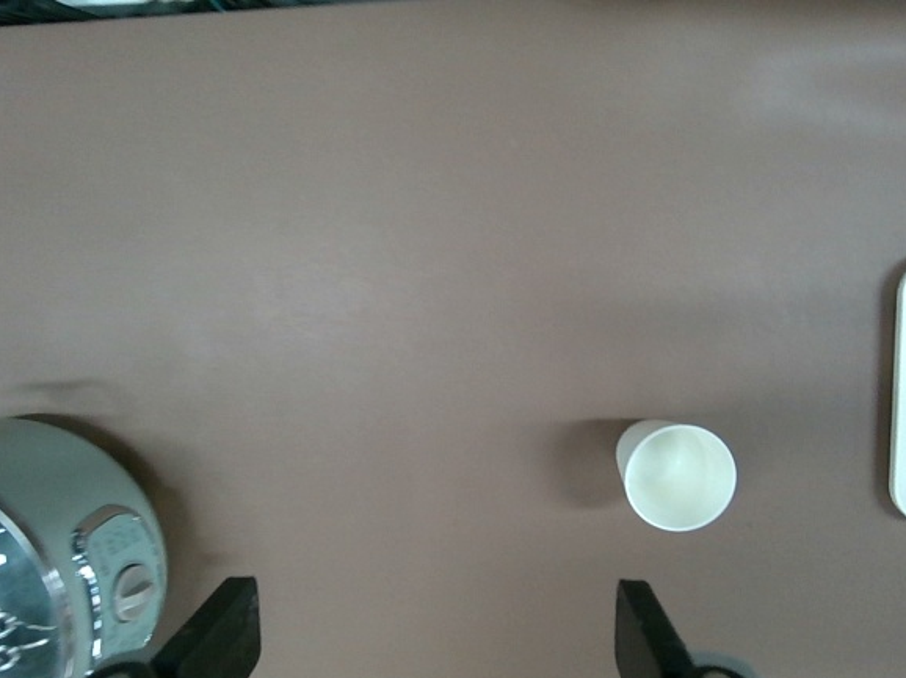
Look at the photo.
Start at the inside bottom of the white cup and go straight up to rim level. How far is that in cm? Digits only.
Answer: 8
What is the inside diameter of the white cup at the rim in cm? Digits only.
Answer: 7
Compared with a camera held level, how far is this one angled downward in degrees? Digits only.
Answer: 86
